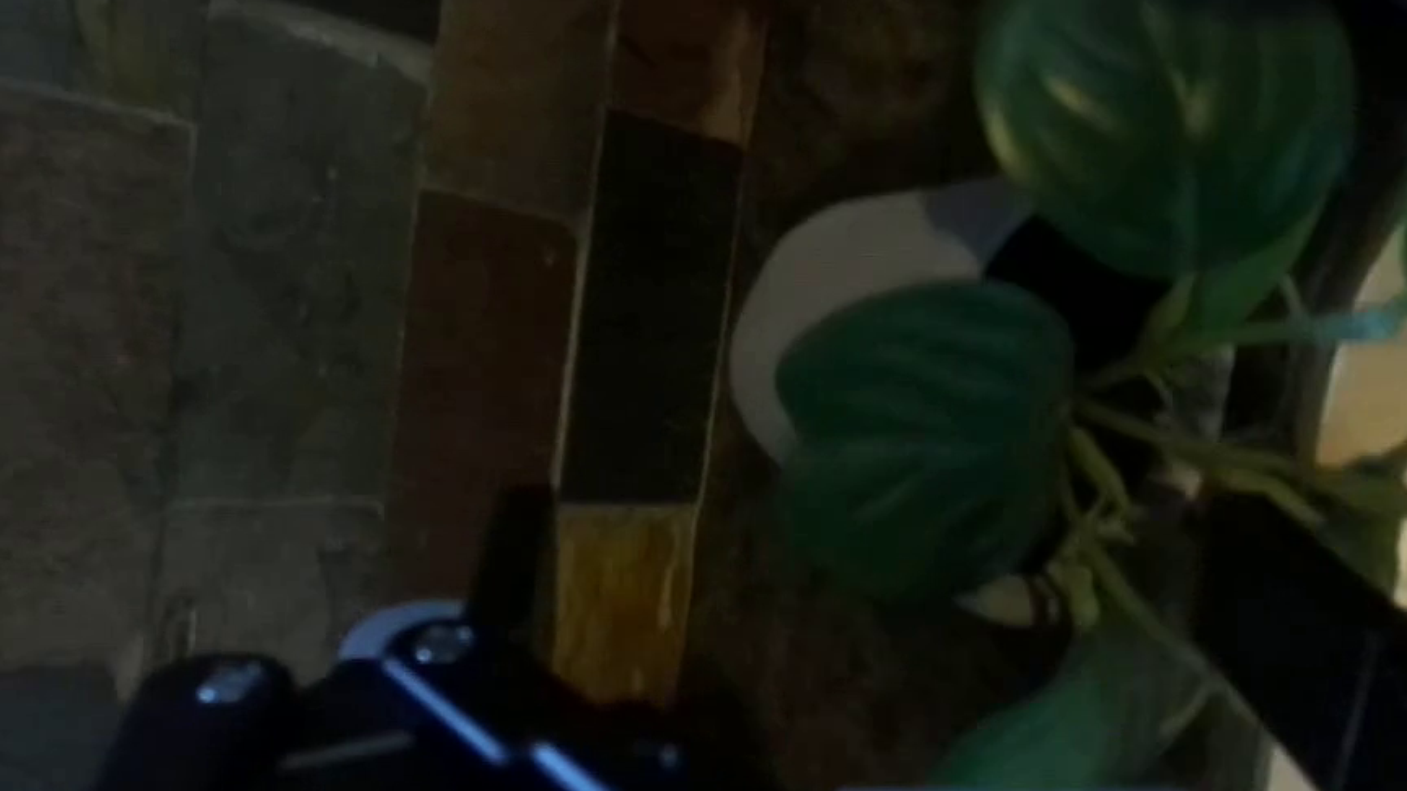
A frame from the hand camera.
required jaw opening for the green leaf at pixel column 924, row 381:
3.9 cm
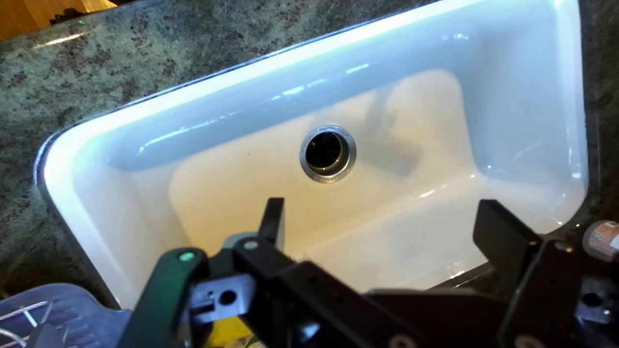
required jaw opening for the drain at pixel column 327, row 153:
11.0 cm
